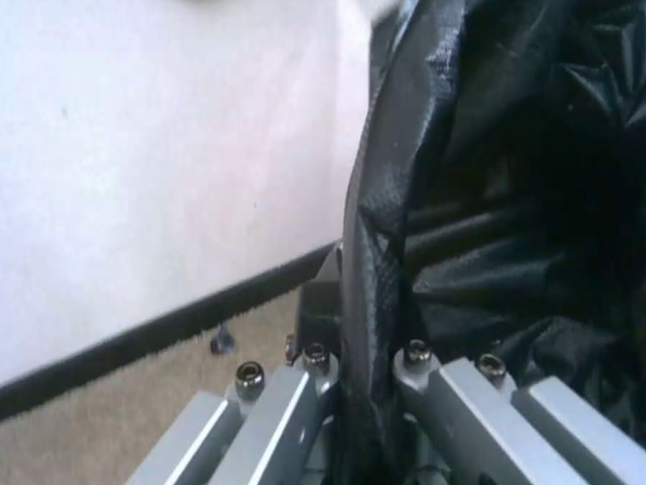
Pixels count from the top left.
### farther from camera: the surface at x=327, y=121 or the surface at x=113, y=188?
The surface at x=327, y=121.

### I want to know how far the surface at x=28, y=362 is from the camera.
~50.1 centimeters.

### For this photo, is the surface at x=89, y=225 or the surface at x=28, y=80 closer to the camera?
The surface at x=28, y=80.

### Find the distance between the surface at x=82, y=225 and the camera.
~43.7 centimeters.

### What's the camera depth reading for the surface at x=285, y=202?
~56.6 centimeters.

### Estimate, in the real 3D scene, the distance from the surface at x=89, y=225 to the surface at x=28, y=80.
~14.4 centimeters.

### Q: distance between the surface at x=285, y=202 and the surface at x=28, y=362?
~41.7 centimeters.

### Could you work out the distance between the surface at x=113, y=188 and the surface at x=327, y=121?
~29.7 centimeters.

